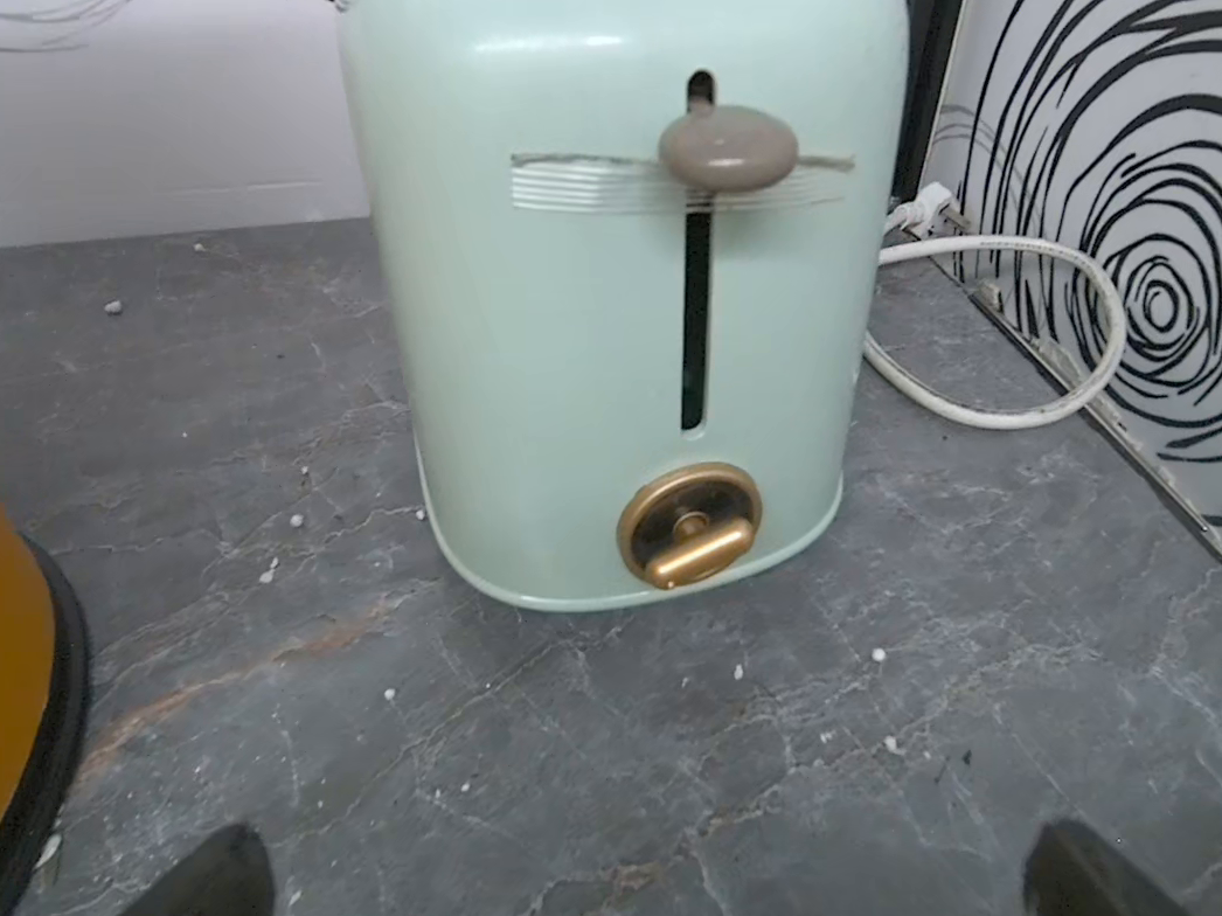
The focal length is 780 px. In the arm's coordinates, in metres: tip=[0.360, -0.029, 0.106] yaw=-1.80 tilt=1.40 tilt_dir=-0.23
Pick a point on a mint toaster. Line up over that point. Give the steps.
Mint toaster: at (624, 263)
Going straight down, the gripper lands: below the picture
Gap right in the picture ≈ -0.008 m
Gap up in the picture ≈ 0.102 m
Picture right, in the arm's axes = (cos(yaw), sin(yaw)) = (cos(-1.80), sin(-1.80)) = (-0.227, -0.974)
Picture up, in the arm's axes = (-sin(yaw), cos(yaw)) = (0.974, -0.227)
Move = gap right · picture right + gap up · picture up = -0.008 · (-0.227, -0.974) + 0.102 · (0.974, -0.227) = (0.101, -0.015) m
New position = tip + move = (0.360, -0.029) + (0.101, -0.015) = (0.461, -0.044) m
Length of the move = √(0.101² + (-0.015)²) = 0.102 m
Lined up before the move (within 0.02 m)? 0.102 ≥ 0.02, so no
